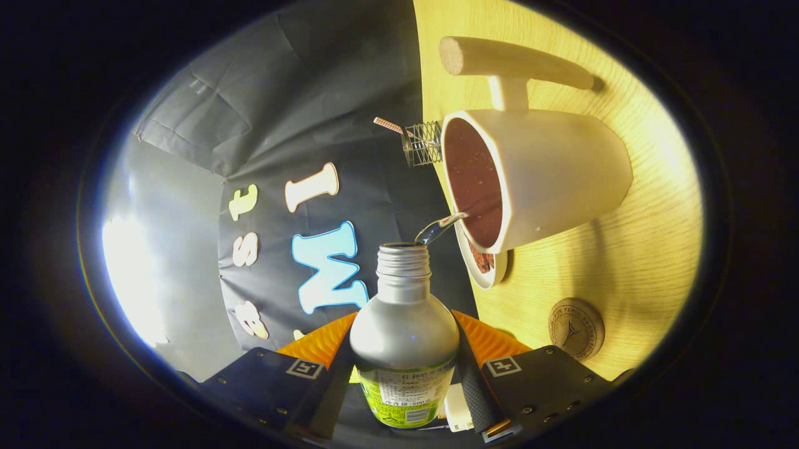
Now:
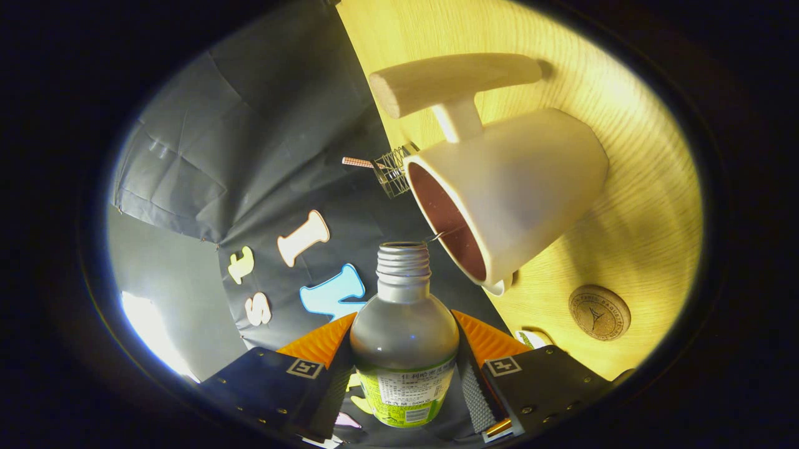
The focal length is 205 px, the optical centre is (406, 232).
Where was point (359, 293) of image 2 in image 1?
[351, 253]
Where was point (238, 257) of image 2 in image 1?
[242, 193]
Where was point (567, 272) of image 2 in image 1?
[560, 280]
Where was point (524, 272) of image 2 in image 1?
[517, 272]
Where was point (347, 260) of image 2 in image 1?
[348, 217]
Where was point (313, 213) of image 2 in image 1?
[329, 165]
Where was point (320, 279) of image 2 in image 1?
[316, 230]
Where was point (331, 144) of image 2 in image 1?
[364, 107]
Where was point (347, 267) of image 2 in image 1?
[346, 225]
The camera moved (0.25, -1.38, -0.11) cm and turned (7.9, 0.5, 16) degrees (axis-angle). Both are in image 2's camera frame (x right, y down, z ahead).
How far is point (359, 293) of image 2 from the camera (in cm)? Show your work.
In image 1: (351, 253)
Lens distortion: too large to triangulate
Estimated depth ≈ 61.5 cm
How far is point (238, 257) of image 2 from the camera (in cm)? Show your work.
In image 1: (242, 193)
Lens distortion: too large to triangulate
Estimated depth ≈ 85.8 cm
